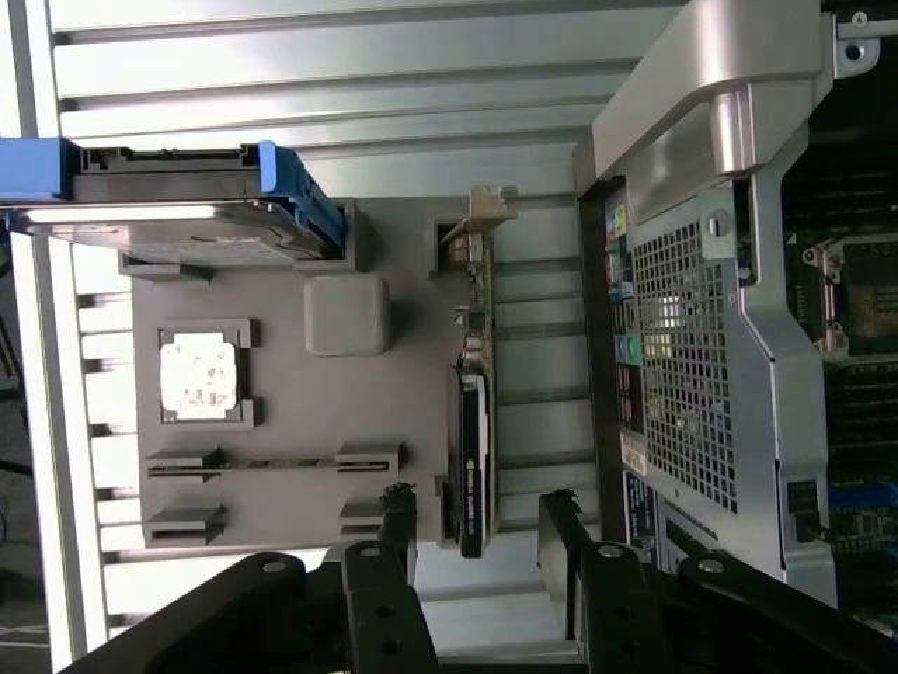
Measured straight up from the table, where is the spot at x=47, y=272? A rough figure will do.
0 cm
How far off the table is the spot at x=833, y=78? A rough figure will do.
16 cm
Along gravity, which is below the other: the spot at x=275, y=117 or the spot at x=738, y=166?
the spot at x=275, y=117
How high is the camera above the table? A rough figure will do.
34 cm
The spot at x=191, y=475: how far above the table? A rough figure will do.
3 cm
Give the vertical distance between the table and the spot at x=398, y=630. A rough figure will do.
26 cm
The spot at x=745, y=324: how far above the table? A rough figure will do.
16 cm
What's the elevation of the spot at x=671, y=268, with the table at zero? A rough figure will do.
10 cm
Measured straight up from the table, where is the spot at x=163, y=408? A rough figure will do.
2 cm
